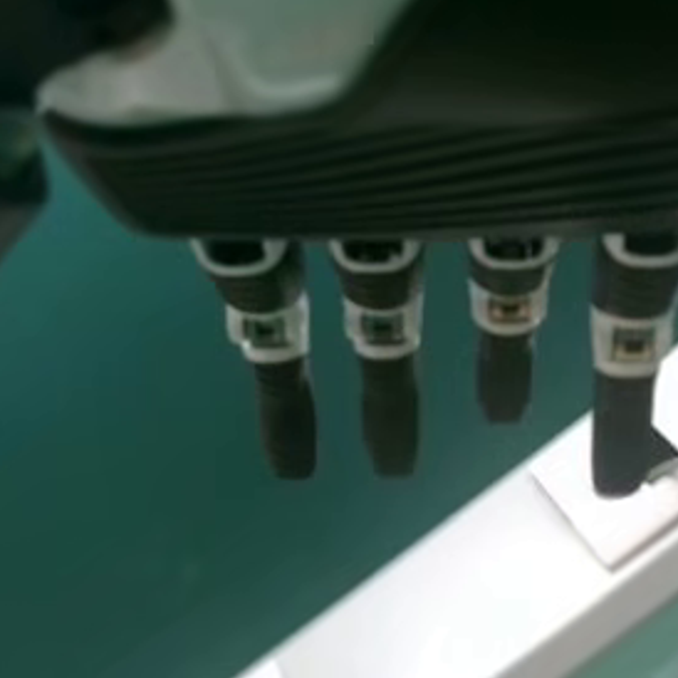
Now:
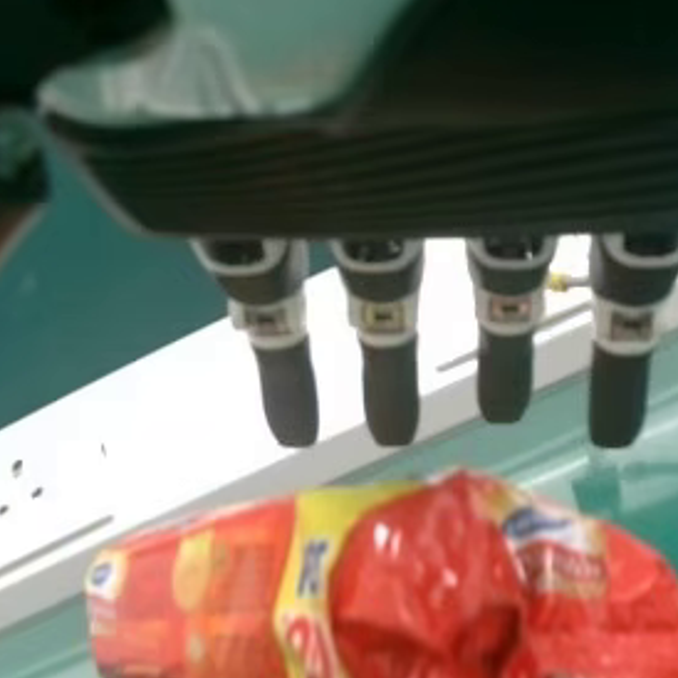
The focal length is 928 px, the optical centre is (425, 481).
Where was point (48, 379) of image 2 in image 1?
[225, 655]
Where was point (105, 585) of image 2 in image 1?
out of view
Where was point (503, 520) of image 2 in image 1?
out of view
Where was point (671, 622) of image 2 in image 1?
out of view
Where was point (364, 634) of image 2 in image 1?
out of view
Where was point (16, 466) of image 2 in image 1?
out of view
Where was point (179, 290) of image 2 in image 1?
[336, 545]
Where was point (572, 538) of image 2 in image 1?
out of view
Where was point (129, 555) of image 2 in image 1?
out of view
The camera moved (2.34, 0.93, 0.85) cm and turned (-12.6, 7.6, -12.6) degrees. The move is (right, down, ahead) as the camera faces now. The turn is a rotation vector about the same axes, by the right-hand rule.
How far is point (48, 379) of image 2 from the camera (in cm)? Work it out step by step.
Same point in image 1: (225, 655)
Lens distortion: too large to triangulate
Estimated depth ≈ 50.9 cm
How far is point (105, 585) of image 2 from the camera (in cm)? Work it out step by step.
Same point in image 1: out of view, so can't triangulate
Estimated depth ≈ 20.2 cm
